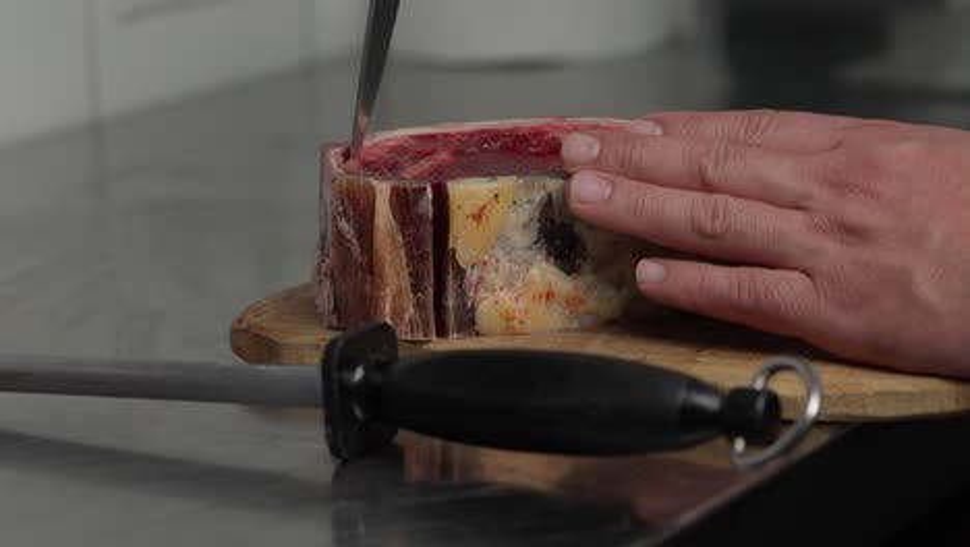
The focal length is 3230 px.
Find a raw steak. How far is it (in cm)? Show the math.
Location: (465, 235)
Endpoints: (324, 222), (643, 251)
Apparent span = sqrt((643 - 324)^2 + (251 - 222)^2) = 320 px
True span ≈ 10.7 cm
Depth = focal length * true span / apparent span = 3230 * 10.7 / 320 = 108.0 cm
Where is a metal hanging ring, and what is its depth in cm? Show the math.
Location: (801, 419)
Endpoints: (753, 467), (807, 361)
Apparent span = sqrt((807 - 753)^2 + (467 - 361)^2) = 119 px
True span ≈ 3.4 cm
Depth = focal length * true span / apparent span = 3230 * 3.4 / 119 = 92.3 cm
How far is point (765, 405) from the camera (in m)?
0.906
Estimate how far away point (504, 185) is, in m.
1.065
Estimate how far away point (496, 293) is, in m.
1.074
